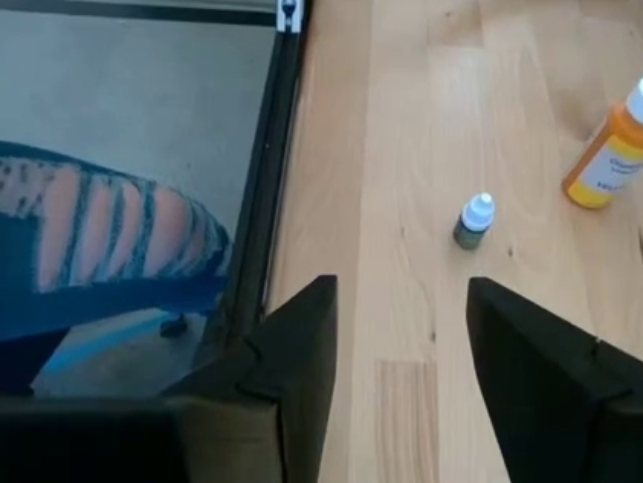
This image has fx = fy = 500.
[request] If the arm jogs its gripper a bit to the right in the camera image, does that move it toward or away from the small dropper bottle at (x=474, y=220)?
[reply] toward
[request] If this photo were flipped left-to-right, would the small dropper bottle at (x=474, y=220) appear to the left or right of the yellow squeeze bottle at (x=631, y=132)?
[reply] right
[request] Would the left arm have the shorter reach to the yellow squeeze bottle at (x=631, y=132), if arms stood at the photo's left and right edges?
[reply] no
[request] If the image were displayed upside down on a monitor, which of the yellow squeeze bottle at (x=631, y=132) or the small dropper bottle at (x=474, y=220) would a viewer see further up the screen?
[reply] the small dropper bottle
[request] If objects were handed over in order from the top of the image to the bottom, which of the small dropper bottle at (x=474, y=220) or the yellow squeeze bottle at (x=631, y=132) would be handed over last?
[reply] the small dropper bottle
